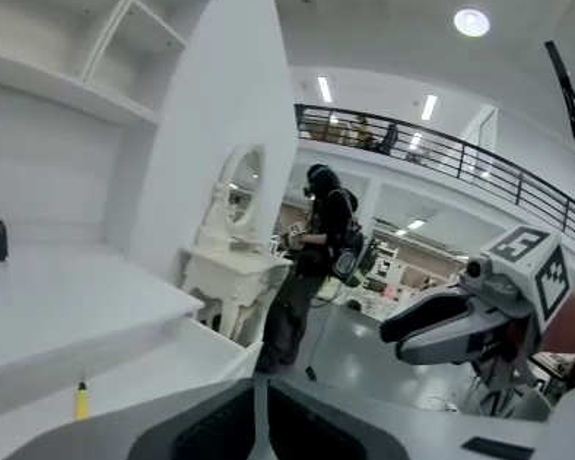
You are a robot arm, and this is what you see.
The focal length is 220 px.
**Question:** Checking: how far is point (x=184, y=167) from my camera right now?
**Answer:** Around 104.1 cm.

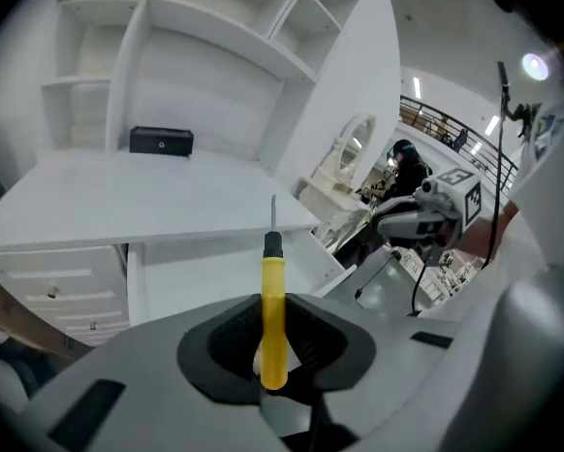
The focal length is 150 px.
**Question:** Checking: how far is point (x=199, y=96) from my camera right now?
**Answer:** Around 44.9 cm.

